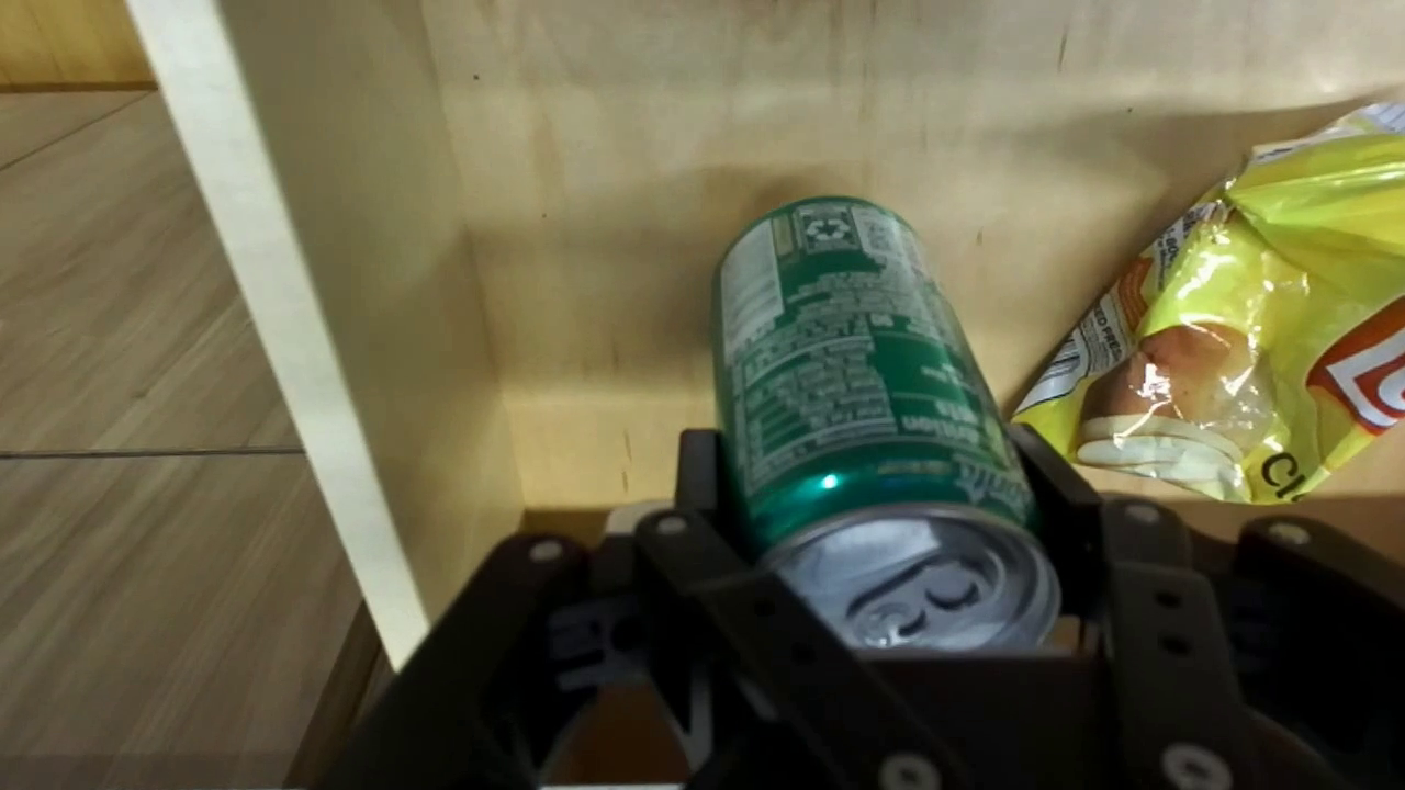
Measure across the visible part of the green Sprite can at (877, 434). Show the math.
True size: about 4.9 cm
Endpoints: (731, 476), (993, 401)
Apparent size = sqrt((993 - 731)^2 + (476 - 401)^2) = 273 px
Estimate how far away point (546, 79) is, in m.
0.202
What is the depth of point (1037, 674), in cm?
9.5
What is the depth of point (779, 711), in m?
0.080
